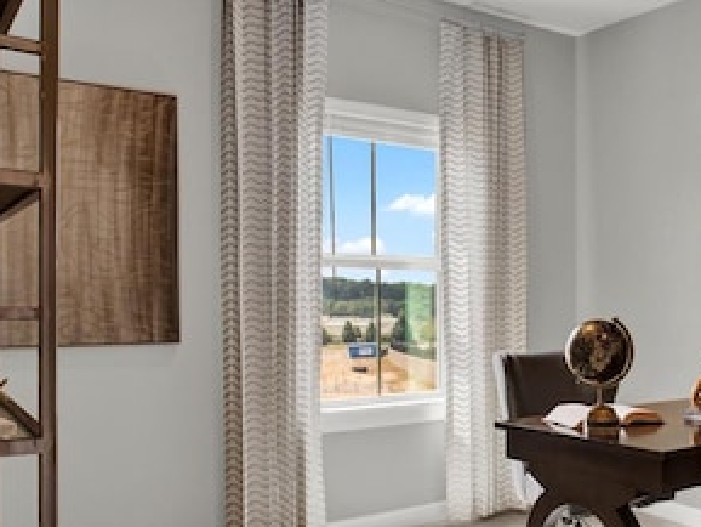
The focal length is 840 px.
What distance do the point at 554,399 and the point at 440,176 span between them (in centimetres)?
146

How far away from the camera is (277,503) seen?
3822mm

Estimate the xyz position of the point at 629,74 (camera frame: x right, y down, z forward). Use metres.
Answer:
(1.57, -1.06, 4.62)

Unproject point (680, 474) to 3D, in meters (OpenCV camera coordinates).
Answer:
(0.91, 0.58, 2.17)

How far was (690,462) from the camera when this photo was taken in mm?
2190

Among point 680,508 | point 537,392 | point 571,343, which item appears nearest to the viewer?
point 571,343

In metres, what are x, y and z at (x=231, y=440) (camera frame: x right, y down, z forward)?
(-0.51, 0.79, 3.83)

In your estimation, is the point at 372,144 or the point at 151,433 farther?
the point at 372,144

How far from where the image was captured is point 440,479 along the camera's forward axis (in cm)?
442

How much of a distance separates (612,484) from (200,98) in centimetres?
250

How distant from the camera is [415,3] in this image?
14.6 ft

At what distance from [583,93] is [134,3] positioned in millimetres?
2534

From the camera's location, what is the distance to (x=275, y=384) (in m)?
3.87

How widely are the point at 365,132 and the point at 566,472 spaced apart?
2332mm

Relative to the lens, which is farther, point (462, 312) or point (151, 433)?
point (462, 312)

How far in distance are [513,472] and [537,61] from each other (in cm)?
234

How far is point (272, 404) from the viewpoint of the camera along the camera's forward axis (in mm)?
3845

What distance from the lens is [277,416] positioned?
12.7 feet

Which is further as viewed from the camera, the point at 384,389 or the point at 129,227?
the point at 384,389

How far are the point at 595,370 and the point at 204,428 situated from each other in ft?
6.33

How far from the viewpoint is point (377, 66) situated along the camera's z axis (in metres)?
4.36

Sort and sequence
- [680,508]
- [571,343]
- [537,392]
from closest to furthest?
[571,343] → [537,392] → [680,508]

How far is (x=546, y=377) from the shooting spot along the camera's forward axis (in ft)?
11.6
